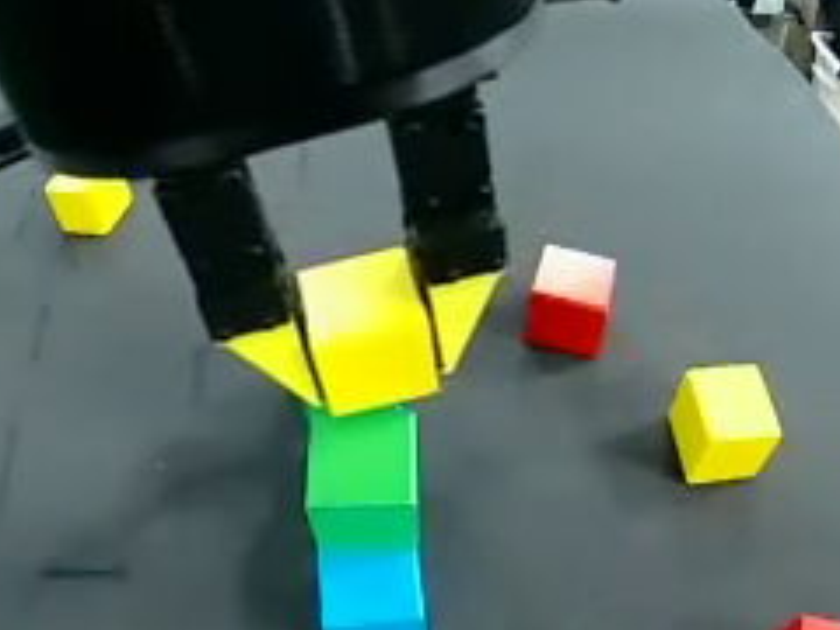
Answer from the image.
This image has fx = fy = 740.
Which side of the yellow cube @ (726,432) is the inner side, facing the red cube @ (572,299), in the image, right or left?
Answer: left
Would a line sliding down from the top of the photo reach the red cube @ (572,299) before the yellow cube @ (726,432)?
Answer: yes
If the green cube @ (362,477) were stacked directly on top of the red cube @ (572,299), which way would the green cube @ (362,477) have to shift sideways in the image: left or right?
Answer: right
